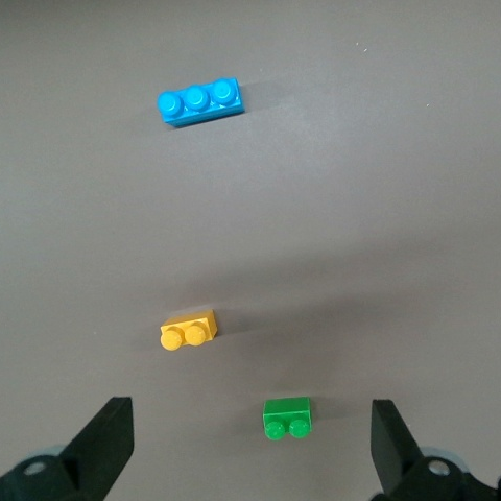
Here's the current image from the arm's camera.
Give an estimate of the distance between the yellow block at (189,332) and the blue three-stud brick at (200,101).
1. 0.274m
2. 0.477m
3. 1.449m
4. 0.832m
1
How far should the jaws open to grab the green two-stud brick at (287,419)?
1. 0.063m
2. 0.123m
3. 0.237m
1
